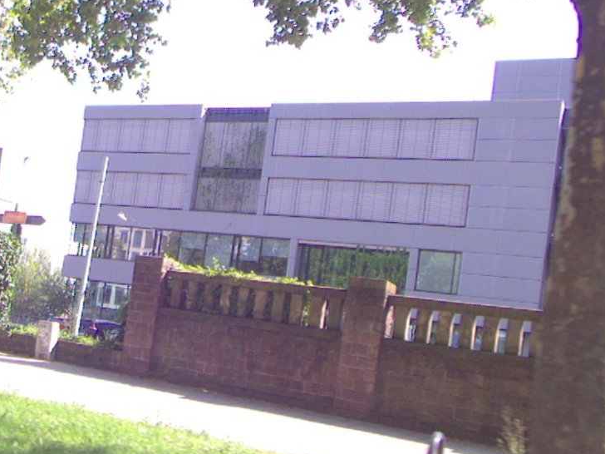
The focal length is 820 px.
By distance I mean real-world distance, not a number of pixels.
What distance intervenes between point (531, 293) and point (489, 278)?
224 centimetres

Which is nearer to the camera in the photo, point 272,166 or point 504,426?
point 504,426

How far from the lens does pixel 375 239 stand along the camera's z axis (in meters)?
51.4

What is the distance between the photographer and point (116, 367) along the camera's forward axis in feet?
56.0

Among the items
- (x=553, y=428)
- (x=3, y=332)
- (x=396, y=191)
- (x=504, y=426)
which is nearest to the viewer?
(x=553, y=428)

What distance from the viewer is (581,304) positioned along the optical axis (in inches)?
240

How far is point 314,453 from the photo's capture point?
10038 mm

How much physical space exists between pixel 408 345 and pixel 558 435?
31.0 feet

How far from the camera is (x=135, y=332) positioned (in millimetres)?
17063

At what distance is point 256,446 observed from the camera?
31.2 ft

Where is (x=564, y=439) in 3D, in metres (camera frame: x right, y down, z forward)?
(1.74, 1.40, 5.97)

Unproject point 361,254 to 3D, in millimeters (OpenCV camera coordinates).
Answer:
(3411, 1630, 51537)

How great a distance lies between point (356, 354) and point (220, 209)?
4068 centimetres

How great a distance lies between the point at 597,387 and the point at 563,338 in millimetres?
369

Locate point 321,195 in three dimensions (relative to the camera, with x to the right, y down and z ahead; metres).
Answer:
(0.98, -1.86, 53.11)

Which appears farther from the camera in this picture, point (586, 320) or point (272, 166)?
point (272, 166)

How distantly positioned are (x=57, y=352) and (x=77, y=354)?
557mm

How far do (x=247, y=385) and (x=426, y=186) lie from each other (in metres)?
36.3

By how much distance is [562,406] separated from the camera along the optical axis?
6.01m

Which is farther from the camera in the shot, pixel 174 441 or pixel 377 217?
pixel 377 217

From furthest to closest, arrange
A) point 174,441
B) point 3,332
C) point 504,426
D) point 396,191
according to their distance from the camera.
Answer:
point 396,191 → point 3,332 → point 504,426 → point 174,441

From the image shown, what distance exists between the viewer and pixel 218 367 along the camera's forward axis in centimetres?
1644

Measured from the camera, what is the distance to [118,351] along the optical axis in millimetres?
17135
